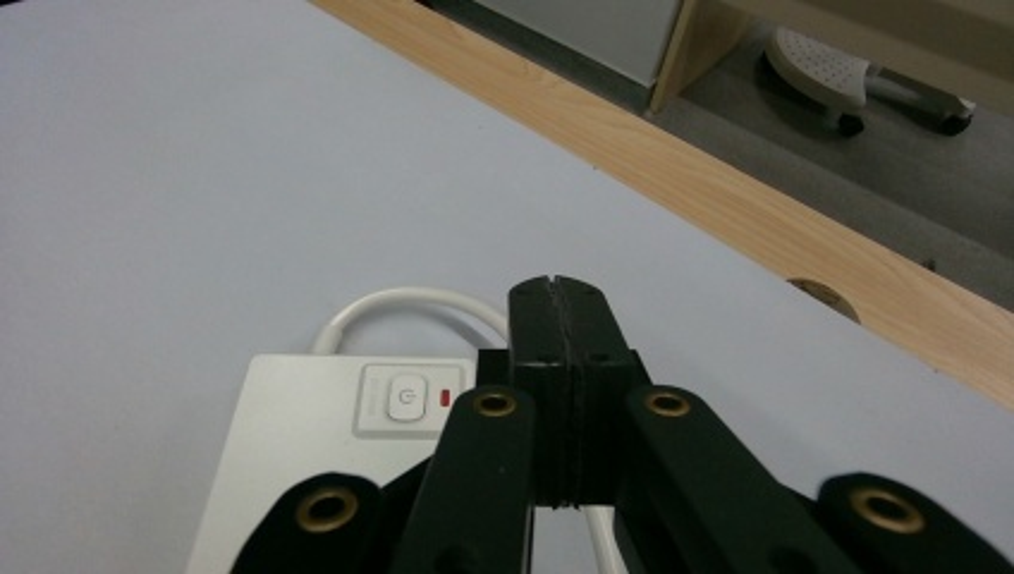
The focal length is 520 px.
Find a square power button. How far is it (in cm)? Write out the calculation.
Location: (410, 393)
Edge pixels: (408, 364), (408, 436)
Size in the image = 436 - 364 = 72 px
Physical size ≈ 2.7 cm
Distance from the camera = focal length × physical size / size in the image = 520 × 2.7 / 72 = 19.5 cm
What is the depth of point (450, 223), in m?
0.28
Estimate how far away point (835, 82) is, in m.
1.44
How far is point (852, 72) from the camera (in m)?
1.47
